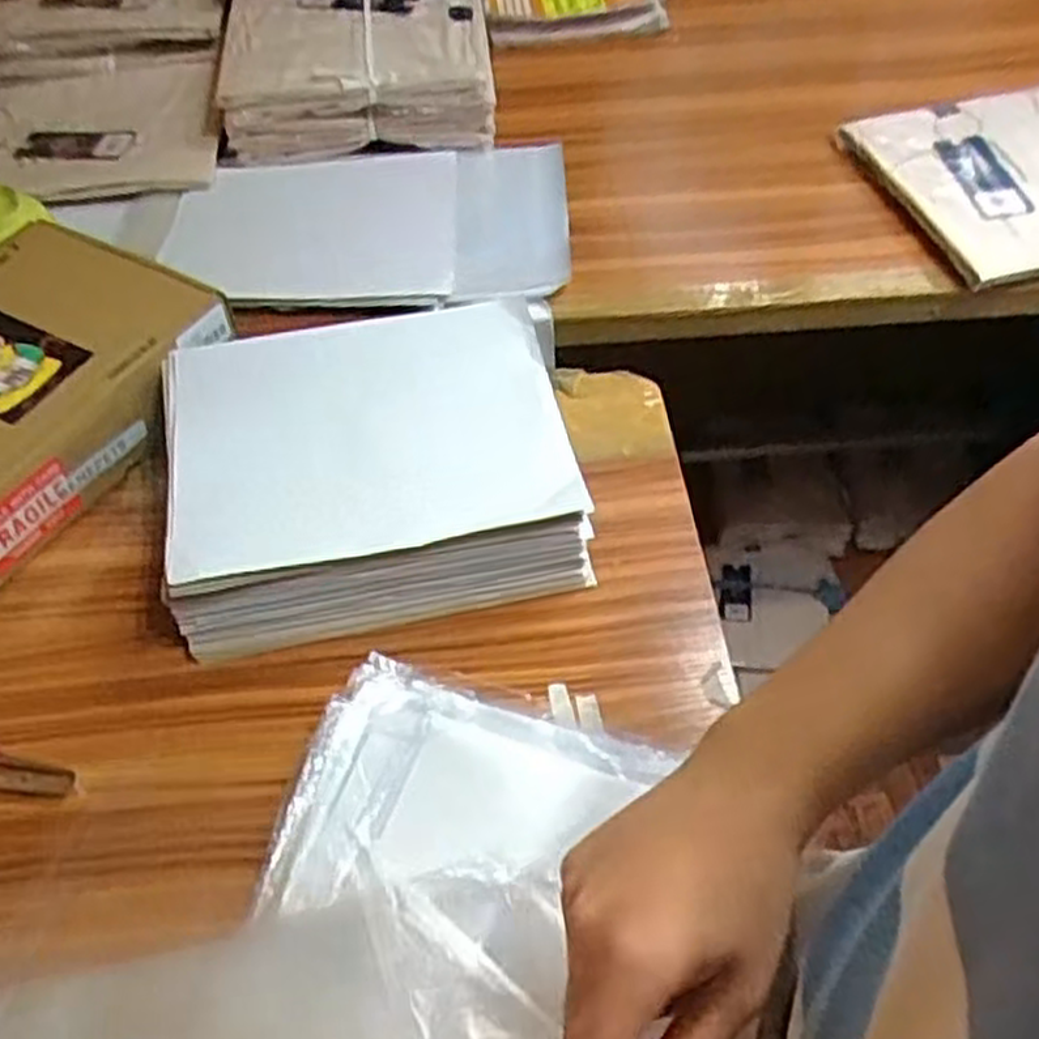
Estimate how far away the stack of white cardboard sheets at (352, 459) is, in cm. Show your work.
Edges: (161, 583), (594, 504)
Actual size: about 29.7 cm
Apparent size = sqrt((594 - 161)^2 + (583 - 504)^2) = 440 px
Focal length: about 990 px
Distance from the camera = focal length * actual size / apparent size = 990 * 29.7 / 440 = 66.8 cm
